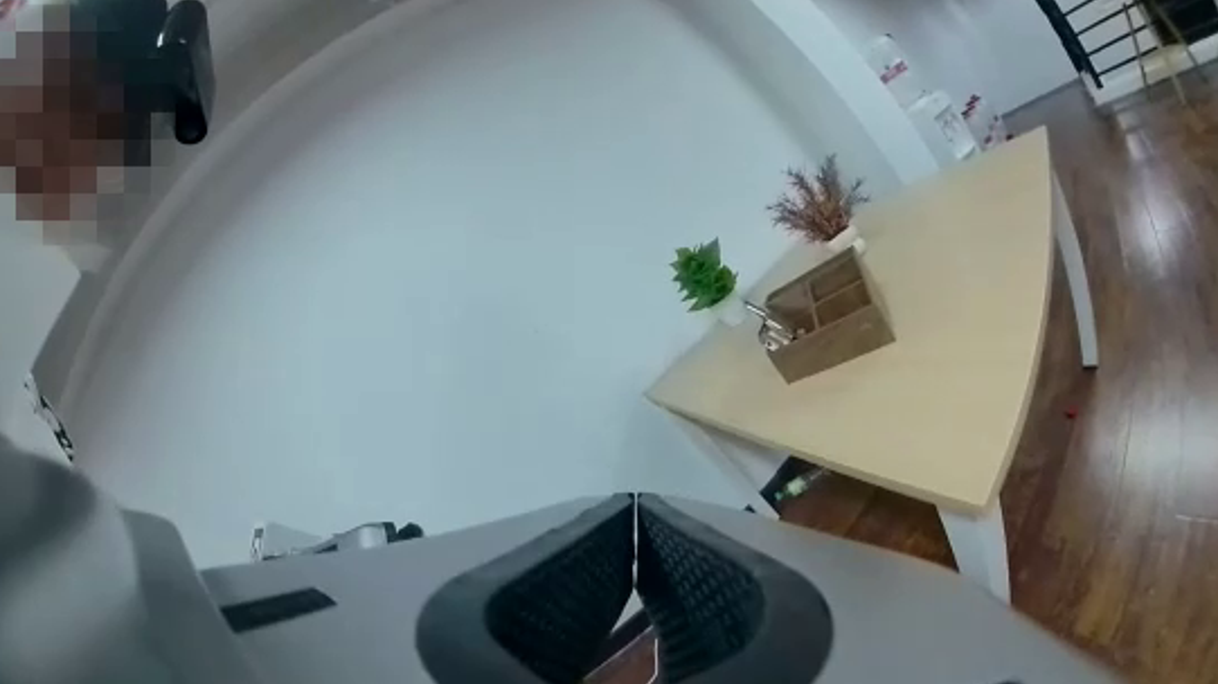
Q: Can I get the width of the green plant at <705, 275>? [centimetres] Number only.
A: 16.0
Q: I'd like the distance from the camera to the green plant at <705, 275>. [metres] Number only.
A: 0.985
